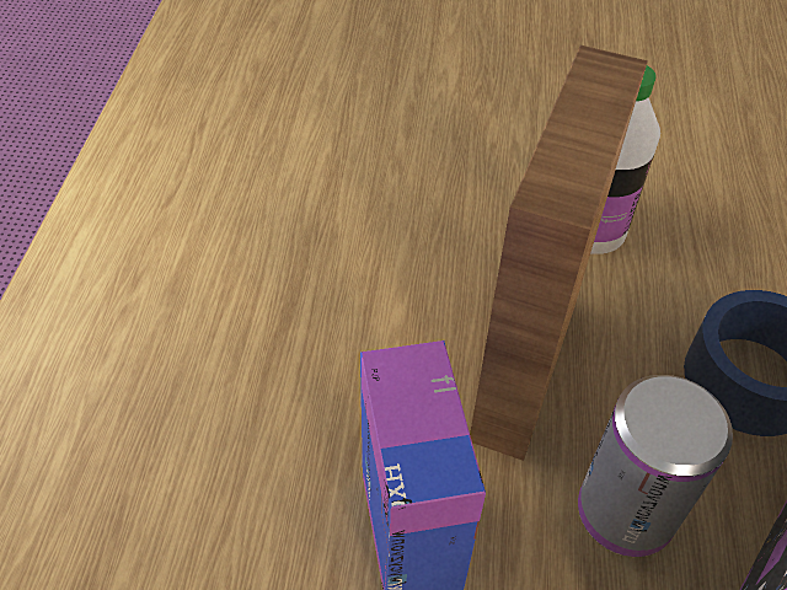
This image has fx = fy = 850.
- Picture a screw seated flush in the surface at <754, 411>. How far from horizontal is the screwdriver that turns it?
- Roughly 0 degrees.
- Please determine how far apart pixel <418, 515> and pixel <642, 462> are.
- Roughly 13.3 cm.
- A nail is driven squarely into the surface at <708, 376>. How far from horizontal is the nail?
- Roughly 0 degrees.
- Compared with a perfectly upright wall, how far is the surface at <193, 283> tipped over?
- Roughly 90 degrees.
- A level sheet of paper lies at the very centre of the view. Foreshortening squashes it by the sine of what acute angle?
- Roughly 51 degrees.
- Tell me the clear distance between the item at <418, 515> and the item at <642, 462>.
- Roughly 9.0 cm.
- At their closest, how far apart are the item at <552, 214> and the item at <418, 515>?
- Roughly 3.3 cm.
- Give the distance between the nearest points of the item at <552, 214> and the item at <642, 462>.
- Roughly 4.3 cm.
